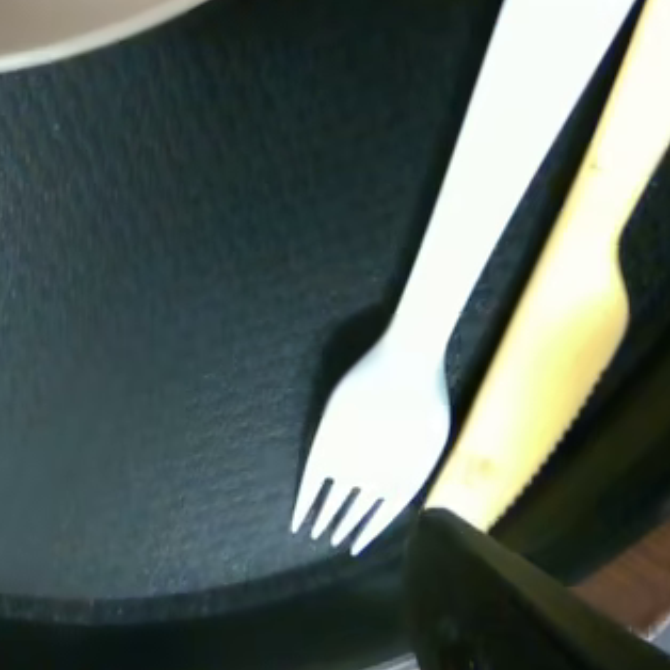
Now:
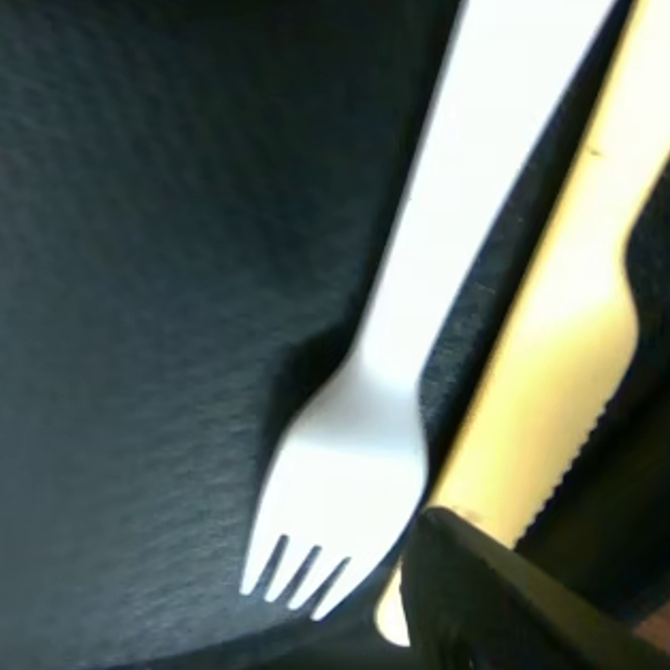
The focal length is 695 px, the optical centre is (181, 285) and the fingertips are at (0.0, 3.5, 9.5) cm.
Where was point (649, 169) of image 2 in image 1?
[639, 180]
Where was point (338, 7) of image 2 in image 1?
[384, 43]
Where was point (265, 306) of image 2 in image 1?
[316, 288]
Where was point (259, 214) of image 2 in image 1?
[314, 211]
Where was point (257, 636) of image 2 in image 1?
[303, 569]
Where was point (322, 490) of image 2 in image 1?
[361, 441]
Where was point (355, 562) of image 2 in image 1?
[387, 502]
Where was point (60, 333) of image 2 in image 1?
[142, 309]
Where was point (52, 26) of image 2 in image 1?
[149, 57]
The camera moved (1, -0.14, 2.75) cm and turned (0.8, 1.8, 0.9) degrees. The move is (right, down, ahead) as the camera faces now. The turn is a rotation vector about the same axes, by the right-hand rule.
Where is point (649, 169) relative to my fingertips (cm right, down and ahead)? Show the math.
Match in image 1: (639, 180)
Lens distortion: small
Without the rotation = (639, 180) rotated by (-0.8, -1.8, -0.9) degrees = (606, 185)
Shift in x = 606 - 649 = -43 px
Pixels from centre = 606 - 181 = 425 px
Depth = (focal length · move right - pixels from centre · move ahead) / shift = (695 · 1 - 425 · 2.75) / (-43) = (695 - 1168.75) / (-43) = -473.75 / (-43) = 11.0 cm
Right of the camera = (x - centre x) · depth / focal length = (649 - 181) · 11.0 / 695 = 7.4 cm
Down from the camera = (y - centre y) · depth / focal length = (169 - 285) · 11.0 / 695 = -1.8 cm
From the fingertips = (right, down, depth) - fingertips = (7.4, -1.8, 11.0) - (0.0, 3.5, 9.5) = (7.4, -5.3, 1.5) cm
Between the fingers? no
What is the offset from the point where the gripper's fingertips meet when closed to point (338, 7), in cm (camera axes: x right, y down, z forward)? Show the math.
Match in image 1: (384, 43)
Lens distortion: small
Without the rotation = (384, 43) rotated by (-0.8, -1.8, -0.9) degrees = (356, 53)
Shift in y = 53 - 7 = 46 px
Pixels from centre = 53 - 285 = -232 px
Depth = (focal length · move down - pixels from centre · move ahead) / shift = (695 · (-0.14) - (-232) · 2.75) / 46 = (-97.3 - (-638)) / 46 = 540.7 / 46 = 11.8 cm
Right of the camera = (x - centre x) · depth / focal length = (338 - 181) · 11.8 / 695 = 2.7 cm
Down from the camera = (y - centre y) · depth / focal length = (7 - 285) · 11.8 / 695 = -4.7 cm
From the fingertips = (right, down, depth) - fingertips = (2.7, -4.7, 11.8) - (0.0, 3.5, 9.5) = (2.7, -8.2, 2.3) cm
Between the fingers? no
